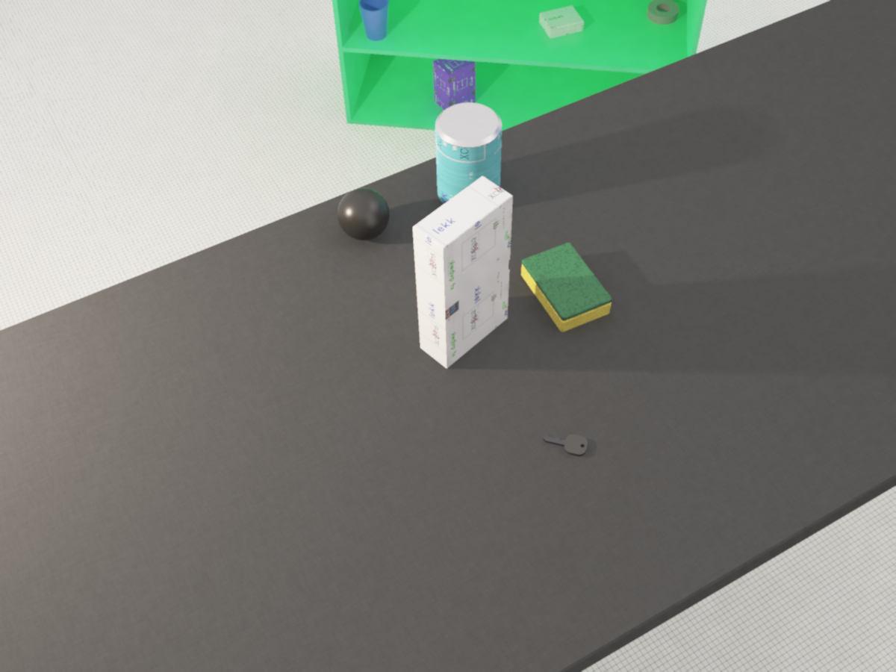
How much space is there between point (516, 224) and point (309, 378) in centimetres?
31.2

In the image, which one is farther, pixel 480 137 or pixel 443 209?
pixel 480 137

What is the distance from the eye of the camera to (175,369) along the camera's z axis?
1.081 meters

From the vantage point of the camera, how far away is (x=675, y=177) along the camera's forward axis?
1244 millimetres

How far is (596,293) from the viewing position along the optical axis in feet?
3.612

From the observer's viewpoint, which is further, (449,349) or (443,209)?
(449,349)

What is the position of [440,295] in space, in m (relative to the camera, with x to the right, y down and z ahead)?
(-0.007, -0.039, 0.988)

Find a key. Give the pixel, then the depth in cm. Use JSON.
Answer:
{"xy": [570, 444], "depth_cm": 101.1}

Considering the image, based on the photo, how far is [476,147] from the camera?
1129mm

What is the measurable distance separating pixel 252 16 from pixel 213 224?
75.0 centimetres

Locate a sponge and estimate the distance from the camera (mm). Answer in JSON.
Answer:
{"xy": [566, 287], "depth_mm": 1107}

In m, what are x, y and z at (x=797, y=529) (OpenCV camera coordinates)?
(0.323, 0.178, 0.955)

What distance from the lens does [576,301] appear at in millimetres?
1095

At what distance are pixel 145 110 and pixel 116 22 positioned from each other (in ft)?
1.254

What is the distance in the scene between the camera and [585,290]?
1104mm

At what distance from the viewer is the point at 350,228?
1.155m

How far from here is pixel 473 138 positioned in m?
1.130

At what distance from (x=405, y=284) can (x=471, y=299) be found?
0.142 metres

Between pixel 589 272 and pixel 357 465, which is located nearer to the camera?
pixel 357 465
